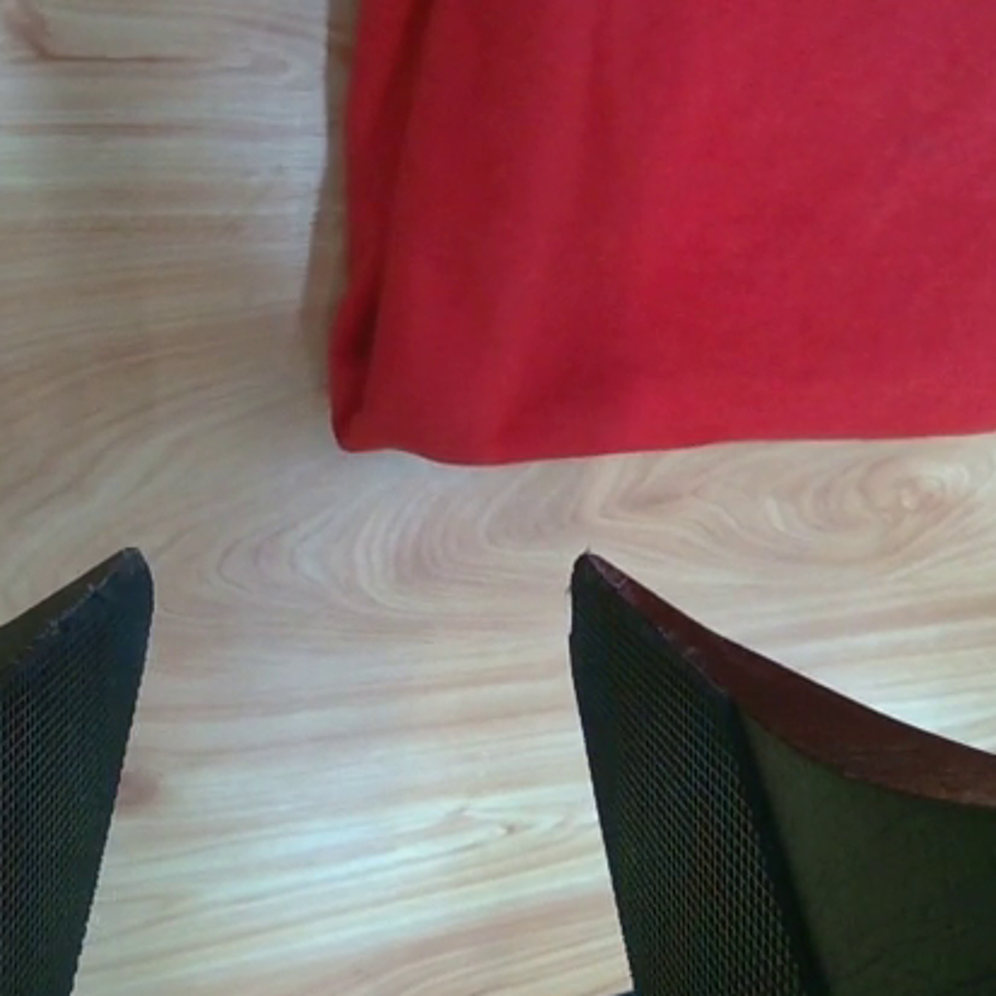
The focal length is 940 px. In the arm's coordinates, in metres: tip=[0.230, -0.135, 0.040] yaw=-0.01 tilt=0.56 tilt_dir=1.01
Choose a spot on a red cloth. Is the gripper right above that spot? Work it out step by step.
Red cloth: at (724, 157)
Spot straight below the gripper: (303, 505)
Gap right in the picture: about 0.073 m
Gap up in the picture: about 0.063 m
Picture right, in the arm's axes = (cos(yaw), sin(yaw)) = (cos(-0.01), sin(-0.01)) = (1.000, -0.010)
Picture up, in the arm's axes = (-sin(yaw), cos(yaw)) = (0.010, 1.000)
Move = gap right * picture right + gap up * picture up = 0.073 * (1.000, -0.010) + 0.063 * (0.010, 1.000) = (0.074, 0.062) m
Goal = tip + move = (0.230, -0.135) + (0.074, 0.062) = (0.304, -0.073) m
Length of the move = sqrt(0.074^2 + 0.062^2) = 0.097 m
Lined up (within 0.02 m)? 0.097 >= 0.02, so no
